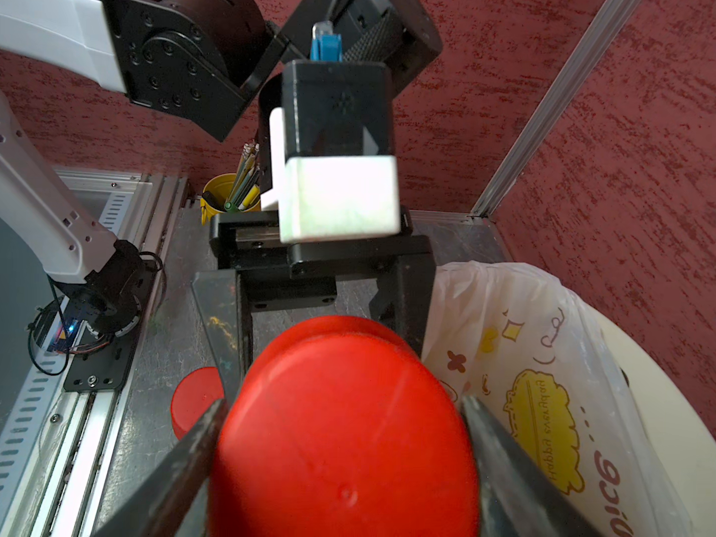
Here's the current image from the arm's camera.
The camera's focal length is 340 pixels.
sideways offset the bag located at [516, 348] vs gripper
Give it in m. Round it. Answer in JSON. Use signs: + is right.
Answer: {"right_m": 0.17}
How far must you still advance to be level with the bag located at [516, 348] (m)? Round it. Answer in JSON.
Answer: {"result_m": 0.19}
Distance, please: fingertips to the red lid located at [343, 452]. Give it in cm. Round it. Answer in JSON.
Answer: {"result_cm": 2}
